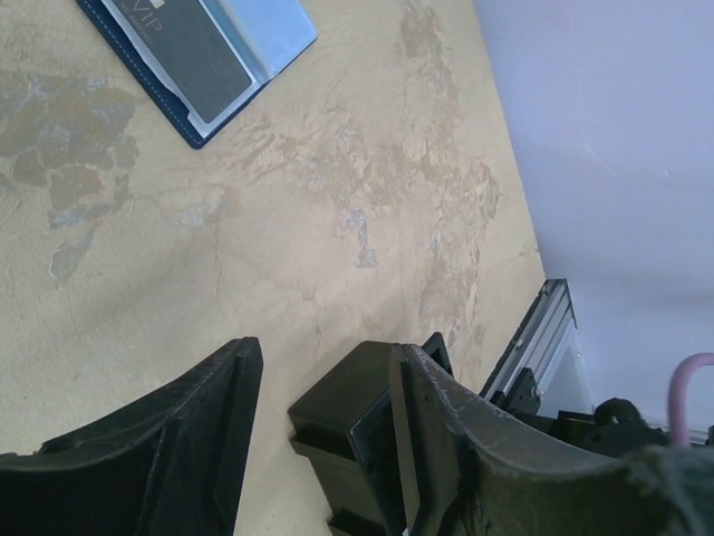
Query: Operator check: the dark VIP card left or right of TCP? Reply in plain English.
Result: Left!
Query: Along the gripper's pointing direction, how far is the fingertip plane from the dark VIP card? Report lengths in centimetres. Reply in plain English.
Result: Approximately 23.1 centimetres.
